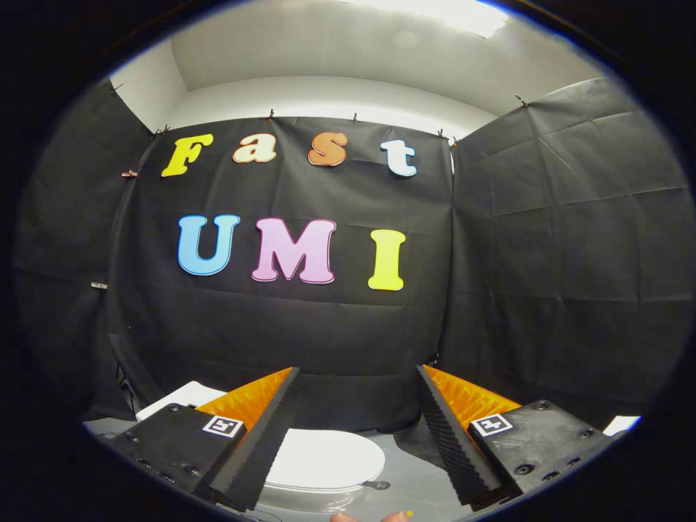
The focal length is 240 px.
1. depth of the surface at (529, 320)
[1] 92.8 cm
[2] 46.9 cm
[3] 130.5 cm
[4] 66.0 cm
4
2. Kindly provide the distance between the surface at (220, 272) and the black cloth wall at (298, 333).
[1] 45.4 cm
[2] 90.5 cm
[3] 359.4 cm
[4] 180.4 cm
1
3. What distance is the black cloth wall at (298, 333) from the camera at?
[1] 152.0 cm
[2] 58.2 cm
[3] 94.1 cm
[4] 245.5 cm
3
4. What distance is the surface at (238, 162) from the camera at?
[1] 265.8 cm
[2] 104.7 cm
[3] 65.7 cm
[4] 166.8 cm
2
